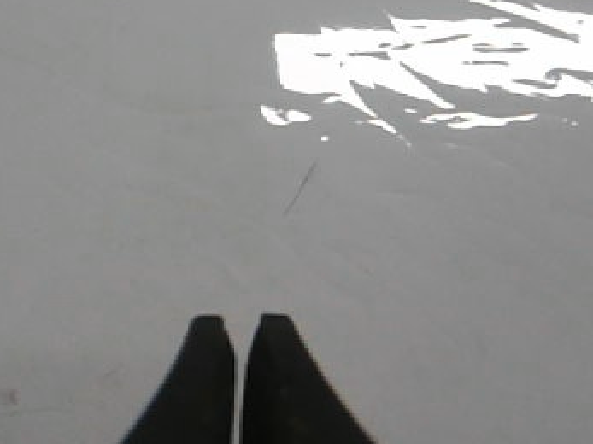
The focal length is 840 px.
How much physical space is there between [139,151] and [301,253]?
51mm

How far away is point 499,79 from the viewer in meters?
0.23

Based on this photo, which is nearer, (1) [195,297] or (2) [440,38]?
(1) [195,297]

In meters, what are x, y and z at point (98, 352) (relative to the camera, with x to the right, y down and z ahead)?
(-0.048, 0.031, 0.204)

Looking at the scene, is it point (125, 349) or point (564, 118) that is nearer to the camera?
point (125, 349)

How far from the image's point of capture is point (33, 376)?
0.20 meters

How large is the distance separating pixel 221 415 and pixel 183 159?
0.454 feet

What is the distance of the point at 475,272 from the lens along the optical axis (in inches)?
8.42

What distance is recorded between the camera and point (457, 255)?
215 mm

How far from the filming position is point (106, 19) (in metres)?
0.23

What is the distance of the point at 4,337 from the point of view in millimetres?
204

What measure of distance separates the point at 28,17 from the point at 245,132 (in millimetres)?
71

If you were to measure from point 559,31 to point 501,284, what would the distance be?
0.07m

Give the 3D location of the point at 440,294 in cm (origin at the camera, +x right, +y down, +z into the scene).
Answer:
(3.5, 1.7, 21.2)

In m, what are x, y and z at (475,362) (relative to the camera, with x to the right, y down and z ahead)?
(0.042, 0.033, 0.207)

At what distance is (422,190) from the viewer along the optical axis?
0.22m

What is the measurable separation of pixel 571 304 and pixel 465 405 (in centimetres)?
3.6

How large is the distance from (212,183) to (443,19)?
0.264 feet

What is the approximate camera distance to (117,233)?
0.700 ft

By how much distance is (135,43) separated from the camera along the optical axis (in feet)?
0.75
